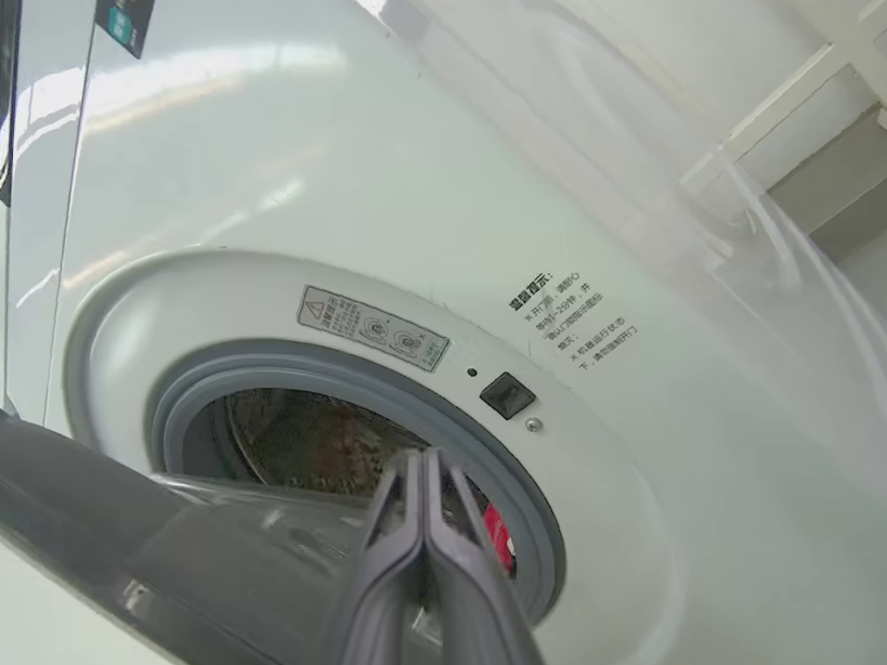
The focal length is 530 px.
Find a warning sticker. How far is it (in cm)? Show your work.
Location: (334, 313)
Endpoints: (301, 302), (442, 354)
Apparent span = sqrt((442 - 301)**2 + (354 - 302)**2) = 150 px
True span ~ 7.4 cm
Distance = focal length * true span / apparent span = 530 * 7.4 / 150 = 26.1 cm
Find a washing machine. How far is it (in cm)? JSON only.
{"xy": [324, 237], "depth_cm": 21.9}
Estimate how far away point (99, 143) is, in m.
0.223
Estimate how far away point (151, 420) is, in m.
0.366
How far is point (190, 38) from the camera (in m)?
0.186
